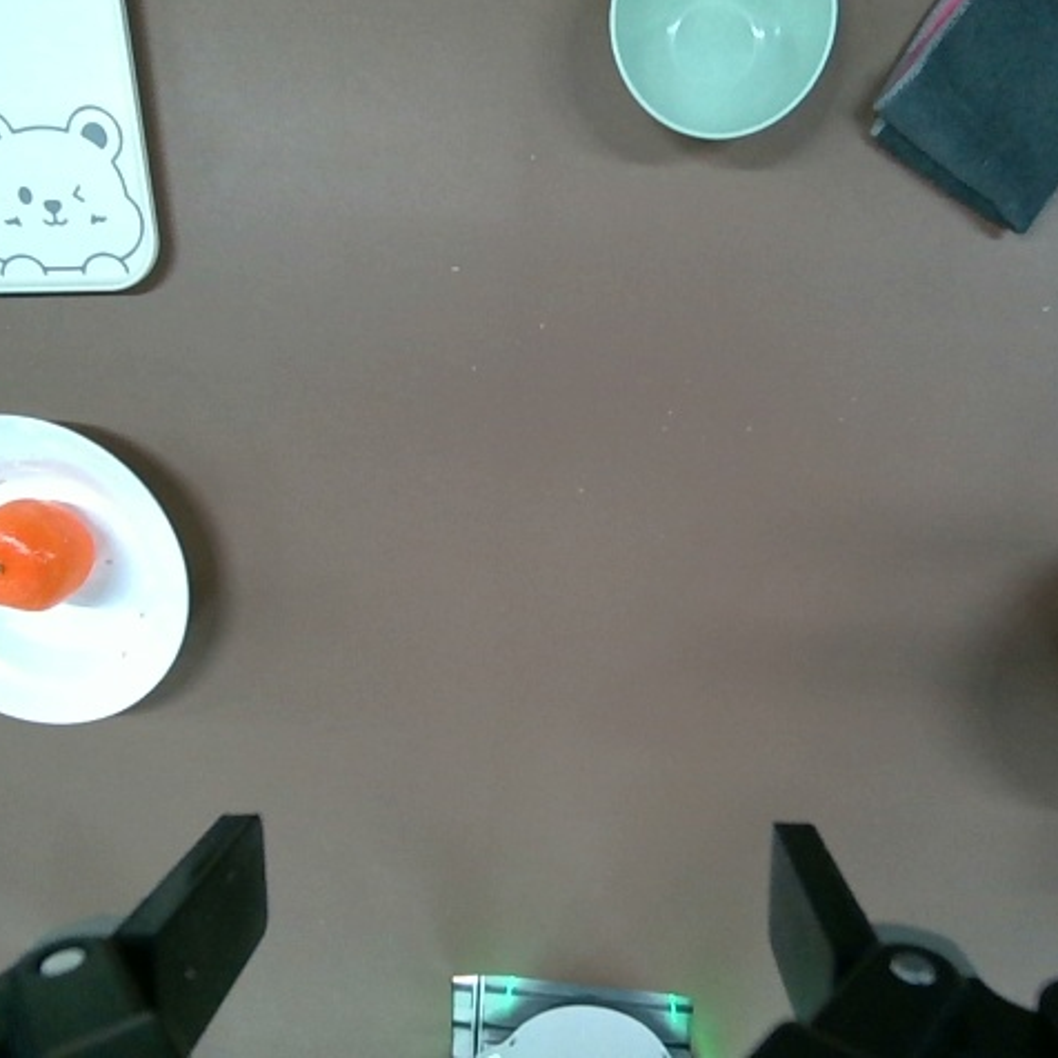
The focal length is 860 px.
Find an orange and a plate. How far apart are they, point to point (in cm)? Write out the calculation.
Orange: pixel (25, 552), depth ≈ 55.7 cm
Plate: pixel (107, 647), depth ≈ 62.8 cm
Difference in the image plane ≈ 7.4 cm
Depth difference = 62.8 - 55.7 = 7.1 cm
Straight-line distance = √(difference in the image plane² + depth difference²) = √(7.4² + 7.1²) = 10.3 cm
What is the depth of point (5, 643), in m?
0.629
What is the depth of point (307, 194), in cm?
54.2
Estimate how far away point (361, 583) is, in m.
0.613
